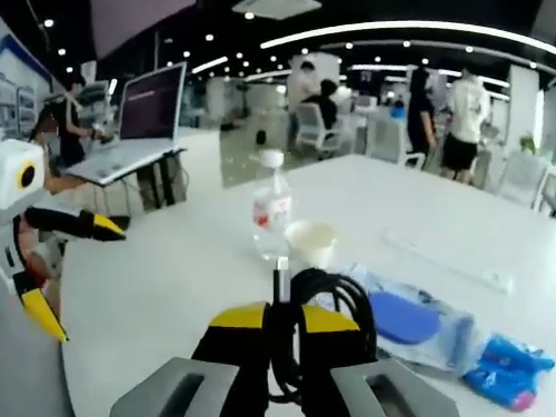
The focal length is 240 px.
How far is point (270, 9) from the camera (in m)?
2.514
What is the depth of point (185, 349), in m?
0.218
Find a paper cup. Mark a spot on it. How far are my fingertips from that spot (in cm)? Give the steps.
Where the fingertips would meet: pixel (303, 299), depth ≈ 12.8 cm
Paper cup: pixel (313, 239), depth ≈ 30.4 cm
Ahead = object depth - fingertip depth = 30.4 - 12.8 = 17.6 cm
Right of the fingertips ≈ 2.7 cm
Down from the fingertips ≈ -0.7 cm
Distance = sqrt(ahead^2 + right^2 + down^2) = sqrt(17.6^2 + 2.7^2 + (-0.7)^2) = 17.8 cm
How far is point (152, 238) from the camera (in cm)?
43.4
